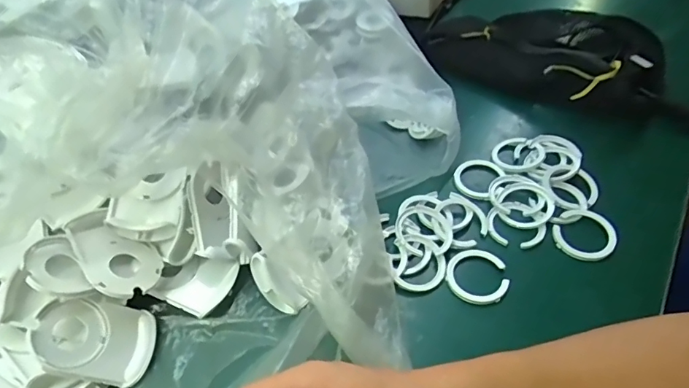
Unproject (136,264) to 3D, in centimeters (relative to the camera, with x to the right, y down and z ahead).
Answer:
(-17.0, 5.7, 38.0)

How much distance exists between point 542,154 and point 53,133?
1.395 ft

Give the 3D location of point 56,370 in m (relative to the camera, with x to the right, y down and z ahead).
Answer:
(-0.197, 0.121, 0.320)

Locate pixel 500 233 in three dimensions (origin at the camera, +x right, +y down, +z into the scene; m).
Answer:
(0.144, 0.037, 0.430)

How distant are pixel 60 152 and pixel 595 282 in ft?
1.37

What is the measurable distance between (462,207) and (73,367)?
1.132 feet

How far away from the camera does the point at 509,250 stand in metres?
0.41

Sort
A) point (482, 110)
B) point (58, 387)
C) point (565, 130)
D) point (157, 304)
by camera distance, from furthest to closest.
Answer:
point (482, 110), point (565, 130), point (157, 304), point (58, 387)

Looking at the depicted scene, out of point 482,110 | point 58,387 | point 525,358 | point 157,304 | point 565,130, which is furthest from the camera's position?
point 482,110

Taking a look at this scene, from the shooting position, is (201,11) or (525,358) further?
(201,11)

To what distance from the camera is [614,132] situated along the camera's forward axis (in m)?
0.50

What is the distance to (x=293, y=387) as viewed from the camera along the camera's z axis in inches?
10.92

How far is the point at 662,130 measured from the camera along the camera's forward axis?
19.47 inches

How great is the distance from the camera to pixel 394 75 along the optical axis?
1.871 ft

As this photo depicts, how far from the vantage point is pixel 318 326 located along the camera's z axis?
350 millimetres

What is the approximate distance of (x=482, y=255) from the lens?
0.41 meters

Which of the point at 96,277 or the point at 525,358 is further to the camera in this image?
the point at 96,277

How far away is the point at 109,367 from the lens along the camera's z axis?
0.34 meters

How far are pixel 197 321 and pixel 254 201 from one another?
0.355ft

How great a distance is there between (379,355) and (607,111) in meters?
0.37

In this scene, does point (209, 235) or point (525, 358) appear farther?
point (209, 235)

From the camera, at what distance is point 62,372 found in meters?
0.32

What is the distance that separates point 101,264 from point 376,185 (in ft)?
0.84
